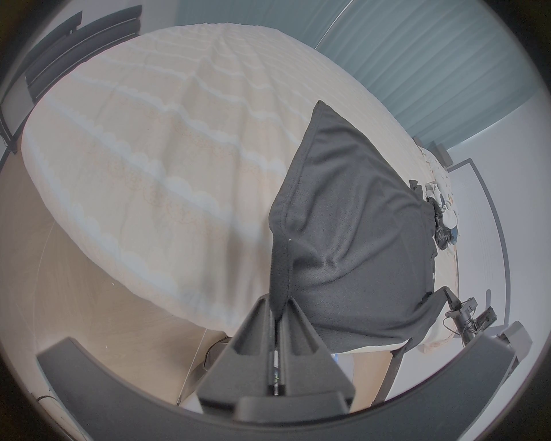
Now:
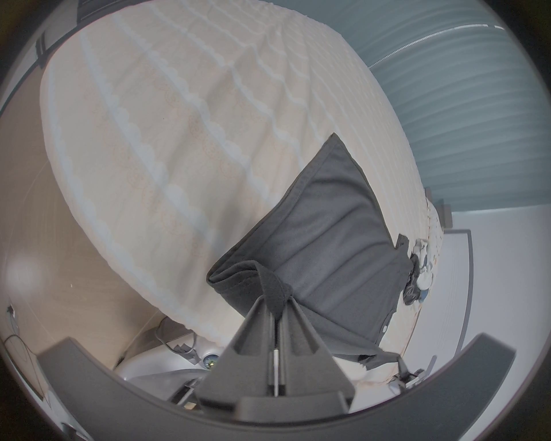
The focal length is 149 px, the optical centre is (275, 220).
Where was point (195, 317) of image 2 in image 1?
[233, 313]
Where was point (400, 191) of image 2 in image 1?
[391, 142]
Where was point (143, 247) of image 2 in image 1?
[154, 245]
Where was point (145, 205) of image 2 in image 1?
[148, 202]
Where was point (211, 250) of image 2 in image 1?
[228, 228]
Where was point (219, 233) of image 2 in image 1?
[231, 209]
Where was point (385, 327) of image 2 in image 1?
[433, 274]
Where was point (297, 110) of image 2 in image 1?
[265, 93]
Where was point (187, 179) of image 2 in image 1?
[184, 169]
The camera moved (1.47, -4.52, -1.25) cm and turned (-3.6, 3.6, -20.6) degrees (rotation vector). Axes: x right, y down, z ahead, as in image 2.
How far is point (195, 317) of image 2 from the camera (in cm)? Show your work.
Match in image 1: (233, 313)
Lens distortion: too large to triangulate
Depth by eye ≈ 12.4 cm
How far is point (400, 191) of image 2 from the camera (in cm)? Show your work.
Match in image 1: (391, 142)
Lens distortion: too large to triangulate
Depth by eye ≈ 47.0 cm
